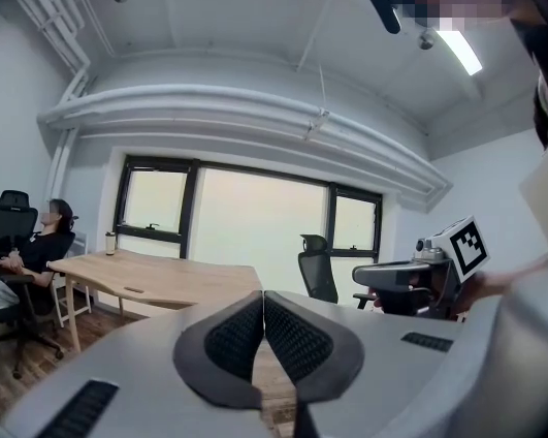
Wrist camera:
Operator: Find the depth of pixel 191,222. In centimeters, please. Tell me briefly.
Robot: Looking through the camera, pixel 191,222 is about 149.3 centimeters away.
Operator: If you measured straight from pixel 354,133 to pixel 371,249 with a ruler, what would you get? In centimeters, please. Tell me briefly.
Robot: Measured point to point, pixel 354,133 and pixel 371,249 are 148.9 centimeters apart.
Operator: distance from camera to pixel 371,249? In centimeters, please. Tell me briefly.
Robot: The camera is separated from pixel 371,249 by 189.1 centimeters.
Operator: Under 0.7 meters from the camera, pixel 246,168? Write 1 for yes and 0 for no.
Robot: 0
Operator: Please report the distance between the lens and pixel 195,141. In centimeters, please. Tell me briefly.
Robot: In camera coordinates, pixel 195,141 has a depth of 123.4 centimeters.
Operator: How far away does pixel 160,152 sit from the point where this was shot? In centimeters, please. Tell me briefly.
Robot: The camera sees pixel 160,152 at a depth of 127.2 centimeters.
